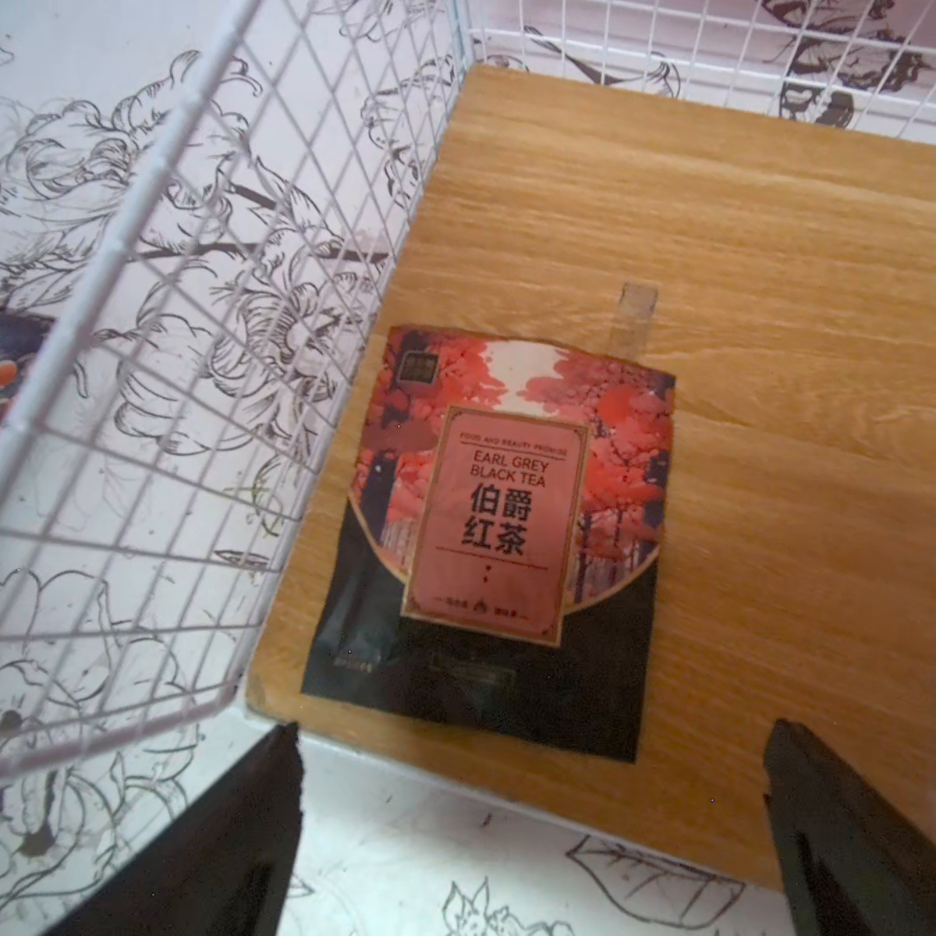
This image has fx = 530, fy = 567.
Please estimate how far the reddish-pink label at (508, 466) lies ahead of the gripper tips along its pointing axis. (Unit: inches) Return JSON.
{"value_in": 2}

